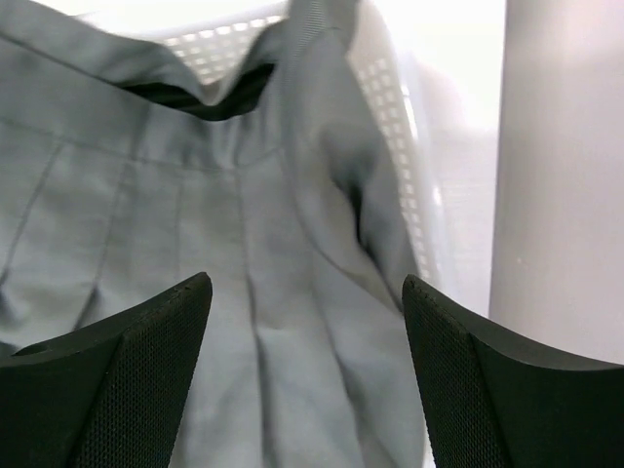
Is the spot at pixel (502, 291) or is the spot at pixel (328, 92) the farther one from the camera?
the spot at pixel (502, 291)
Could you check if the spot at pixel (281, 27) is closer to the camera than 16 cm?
no
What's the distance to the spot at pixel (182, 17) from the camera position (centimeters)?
21.0 cm
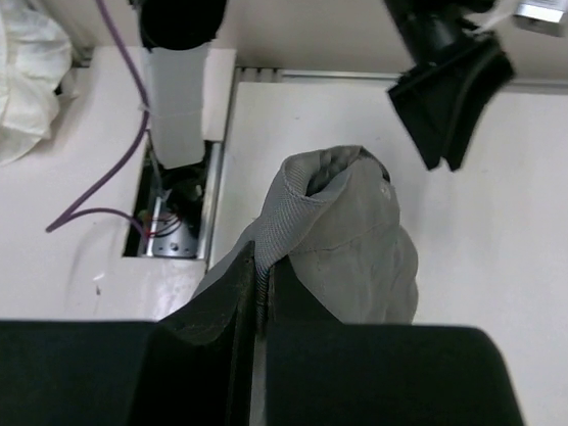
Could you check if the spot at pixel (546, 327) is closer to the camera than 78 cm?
yes
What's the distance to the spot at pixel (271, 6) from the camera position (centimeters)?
62.5 cm
